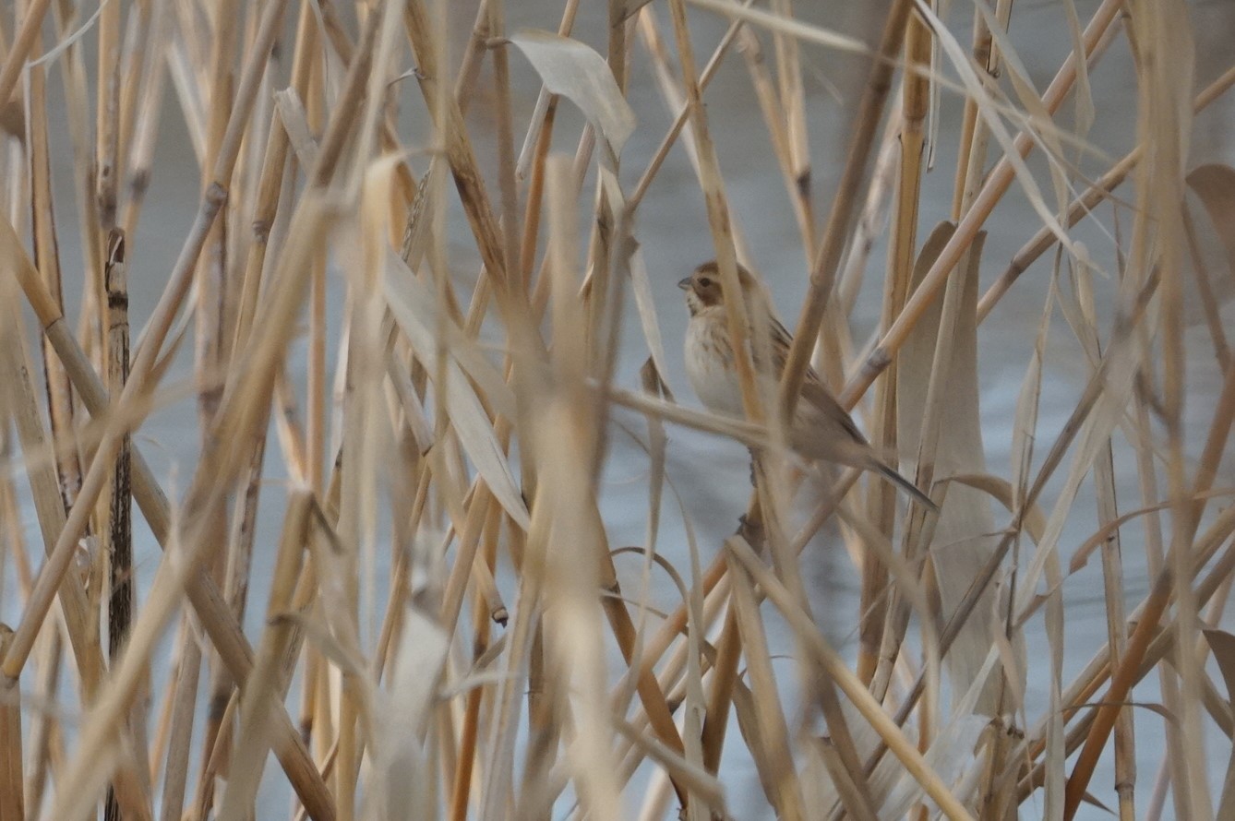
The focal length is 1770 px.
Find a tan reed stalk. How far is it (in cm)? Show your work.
Position in the image: (892, 306)
Edges: (867, 682), (917, 15)
Size in the image = √((917 − 867)² + (682 − 15)²) = 669 px
Physical size ≈ 32.6 cm
Depth = focal length × physical size ÷ size in the image = 1770 × 32.6 ÷ 669 = 86.3 cm
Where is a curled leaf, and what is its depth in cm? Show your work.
Position in the image: (580, 81)
Edges: (523, 29), (631, 132)
Size in the image = √((631 − 523)² + (132 − 29)²) = 149 px
Physical size ≈ 5.6 cm
Depth = focal length × physical size ÷ size in the image = 1770 × 5.6 ÷ 149 = 66.5 cm
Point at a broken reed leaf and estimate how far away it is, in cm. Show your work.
Position in the image: (457, 386)
Edges: (388, 254), (526, 528)
Size in the image = √((526 − 388)² + (528 − 254)²) = 307 px
Physical size ≈ 11.9 cm
Depth = focal length × physical size ÷ size in the image = 1770 × 11.9 ÷ 307 = 68.6 cm
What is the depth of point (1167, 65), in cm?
61.6
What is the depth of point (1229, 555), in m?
0.78
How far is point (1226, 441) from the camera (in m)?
0.73
